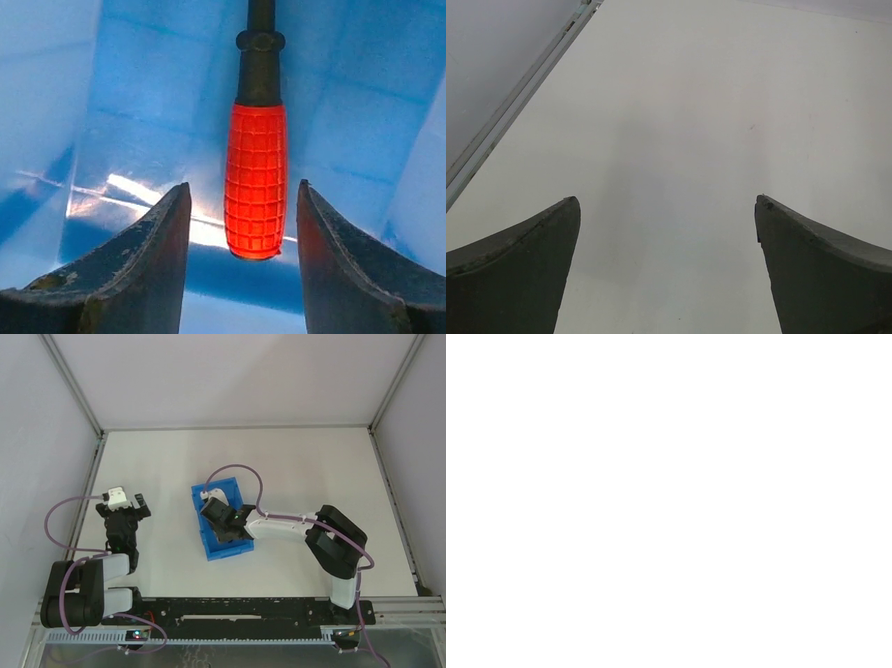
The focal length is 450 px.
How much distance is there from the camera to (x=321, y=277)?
9.8cm

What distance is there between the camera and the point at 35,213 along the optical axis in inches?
5.85

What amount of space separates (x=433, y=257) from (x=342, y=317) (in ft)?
0.297

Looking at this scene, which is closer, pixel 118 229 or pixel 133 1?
pixel 133 1

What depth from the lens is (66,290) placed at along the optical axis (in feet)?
0.237

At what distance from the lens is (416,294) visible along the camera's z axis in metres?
0.065

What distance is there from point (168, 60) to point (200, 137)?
0.101 feet

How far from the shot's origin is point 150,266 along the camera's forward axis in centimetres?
8.6

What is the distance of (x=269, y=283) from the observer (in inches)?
7.43

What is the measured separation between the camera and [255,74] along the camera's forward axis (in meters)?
0.146

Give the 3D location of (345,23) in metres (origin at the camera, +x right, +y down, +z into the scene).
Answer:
(0.044, -0.051, 0.154)

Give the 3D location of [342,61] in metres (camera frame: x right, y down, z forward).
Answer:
(0.044, -0.039, 0.158)

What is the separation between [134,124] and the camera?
0.552 feet

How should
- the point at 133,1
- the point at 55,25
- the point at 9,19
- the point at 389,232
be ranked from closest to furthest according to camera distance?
the point at 9,19 → the point at 55,25 → the point at 133,1 → the point at 389,232

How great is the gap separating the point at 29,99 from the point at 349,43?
4.20 inches

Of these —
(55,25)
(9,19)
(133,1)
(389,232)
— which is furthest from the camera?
(389,232)

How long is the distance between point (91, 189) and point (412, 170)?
125 millimetres

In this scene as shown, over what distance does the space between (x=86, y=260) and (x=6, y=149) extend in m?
0.044

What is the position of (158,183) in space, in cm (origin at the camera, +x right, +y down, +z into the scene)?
(-2.4, 0.6, 17.6)

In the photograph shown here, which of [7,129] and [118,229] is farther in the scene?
[118,229]

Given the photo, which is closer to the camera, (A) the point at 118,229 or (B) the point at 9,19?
(B) the point at 9,19

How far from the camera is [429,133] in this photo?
162 mm
